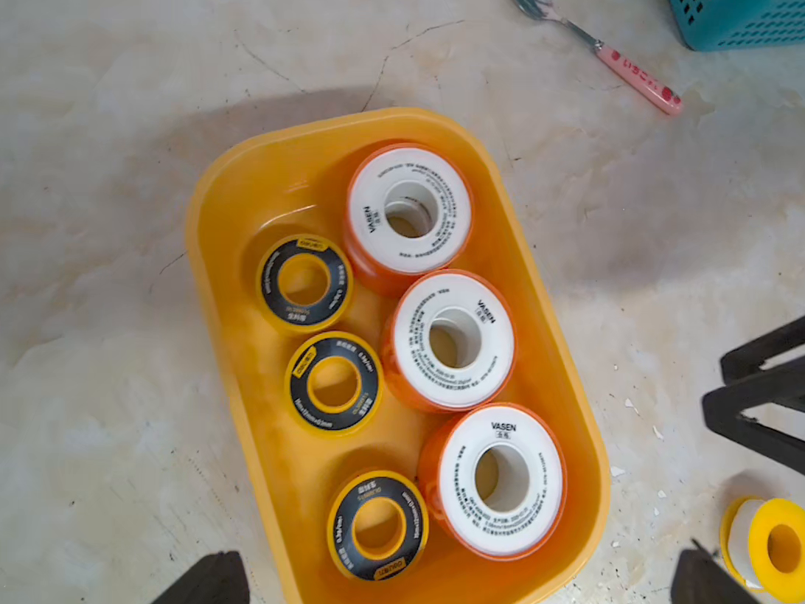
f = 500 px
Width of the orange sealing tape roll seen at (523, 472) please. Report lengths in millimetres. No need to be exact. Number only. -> 72
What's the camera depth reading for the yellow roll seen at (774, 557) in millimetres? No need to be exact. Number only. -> 327
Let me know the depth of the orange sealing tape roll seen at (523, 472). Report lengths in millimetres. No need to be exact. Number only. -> 260
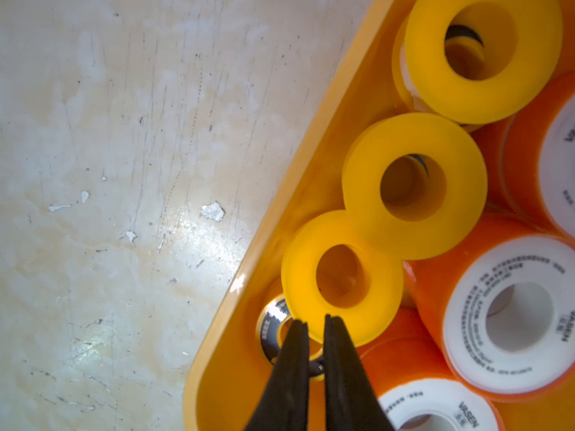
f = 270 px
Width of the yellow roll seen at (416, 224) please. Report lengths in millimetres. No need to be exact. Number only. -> 60
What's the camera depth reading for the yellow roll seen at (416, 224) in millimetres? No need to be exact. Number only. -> 120
